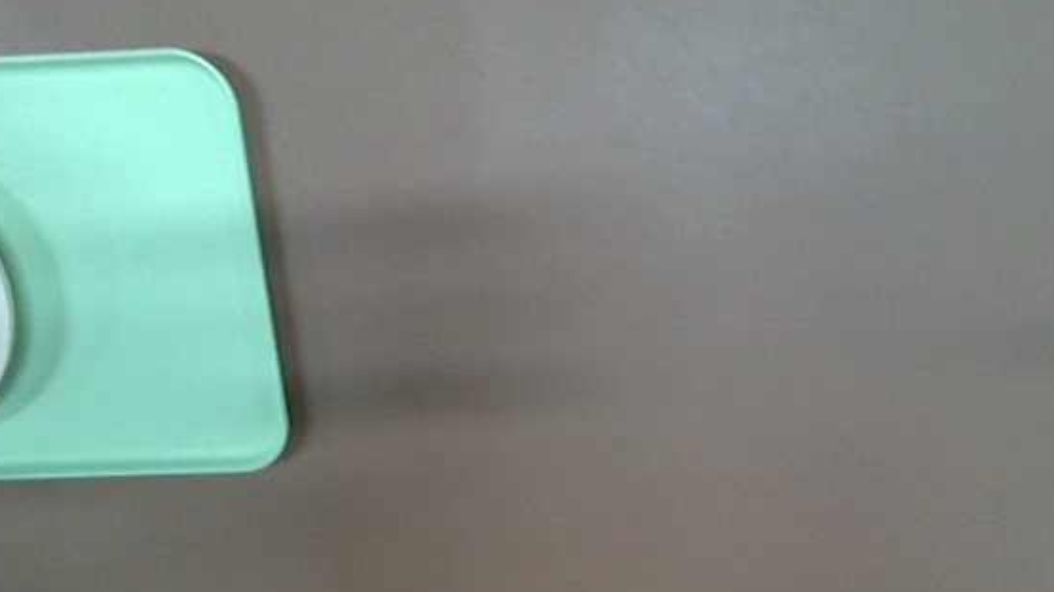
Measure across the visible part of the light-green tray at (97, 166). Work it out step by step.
Actual span ≈ 27.2 cm
Edge pixels: (102, 53), (115, 472)
Span in pixels = √((115 - 102)² + (472 - 53)²) = 419 px
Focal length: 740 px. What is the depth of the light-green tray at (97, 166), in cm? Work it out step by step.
Distance = focal length × actual span / span in pixels = 740 × 27.2 / 419 = 48.0 cm
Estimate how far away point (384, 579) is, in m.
0.53
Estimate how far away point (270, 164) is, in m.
0.45
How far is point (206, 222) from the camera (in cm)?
45.6
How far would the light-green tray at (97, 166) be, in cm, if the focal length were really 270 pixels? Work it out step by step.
Distance = focal length × actual span / span in pixels = 270 × 27.2 / 419 = 17.5 cm
